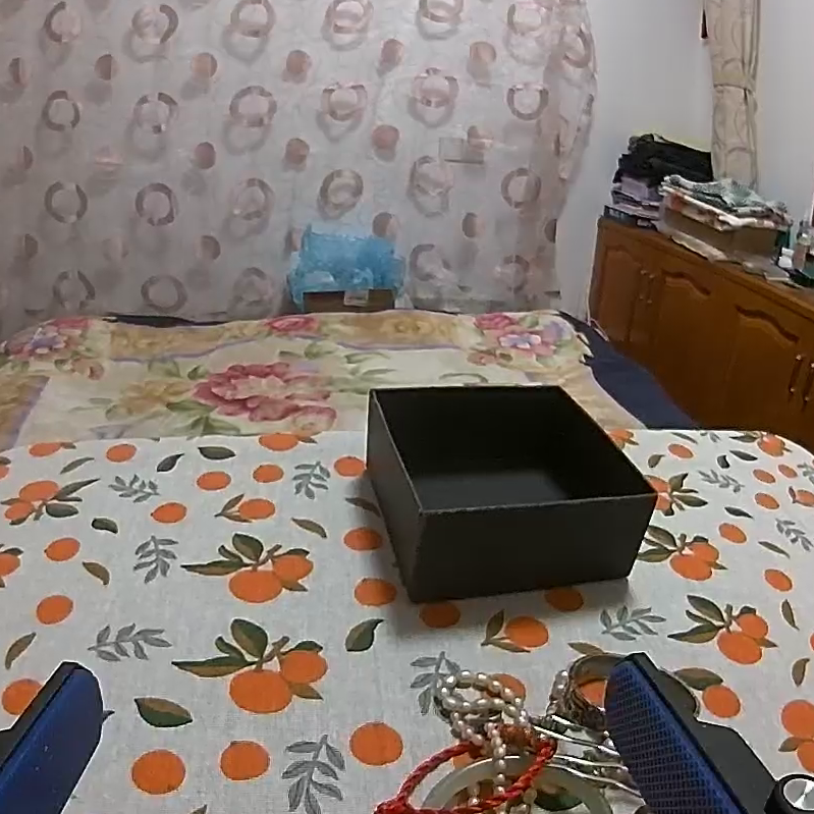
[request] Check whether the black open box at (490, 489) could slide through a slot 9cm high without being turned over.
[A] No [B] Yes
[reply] B
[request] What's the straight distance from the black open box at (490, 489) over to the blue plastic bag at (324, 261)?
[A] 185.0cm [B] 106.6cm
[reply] A
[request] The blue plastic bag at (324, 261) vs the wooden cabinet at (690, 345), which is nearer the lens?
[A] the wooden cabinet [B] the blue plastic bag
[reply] A
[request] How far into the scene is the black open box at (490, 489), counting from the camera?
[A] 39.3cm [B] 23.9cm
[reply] A
